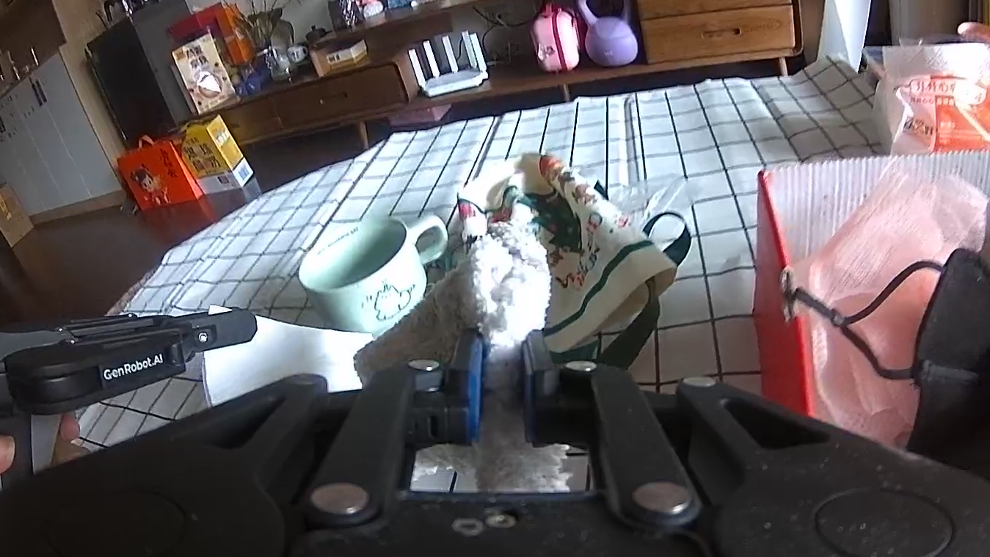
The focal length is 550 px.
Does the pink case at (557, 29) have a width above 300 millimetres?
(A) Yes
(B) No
B
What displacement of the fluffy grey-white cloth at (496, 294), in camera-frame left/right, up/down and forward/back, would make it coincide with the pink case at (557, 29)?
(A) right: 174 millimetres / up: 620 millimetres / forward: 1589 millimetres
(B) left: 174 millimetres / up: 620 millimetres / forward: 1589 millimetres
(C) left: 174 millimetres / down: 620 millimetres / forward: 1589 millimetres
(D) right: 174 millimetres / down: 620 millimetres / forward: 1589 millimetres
A
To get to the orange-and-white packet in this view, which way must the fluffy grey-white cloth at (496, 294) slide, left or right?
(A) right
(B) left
A
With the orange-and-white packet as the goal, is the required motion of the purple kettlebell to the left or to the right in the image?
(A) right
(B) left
A
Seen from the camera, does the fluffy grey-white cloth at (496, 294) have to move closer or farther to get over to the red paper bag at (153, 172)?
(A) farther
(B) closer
A
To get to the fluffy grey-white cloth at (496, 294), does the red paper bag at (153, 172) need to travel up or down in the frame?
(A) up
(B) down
B
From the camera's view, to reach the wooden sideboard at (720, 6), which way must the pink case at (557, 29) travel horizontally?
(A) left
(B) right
B
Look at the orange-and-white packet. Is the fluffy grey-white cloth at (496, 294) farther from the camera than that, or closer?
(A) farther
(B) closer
B
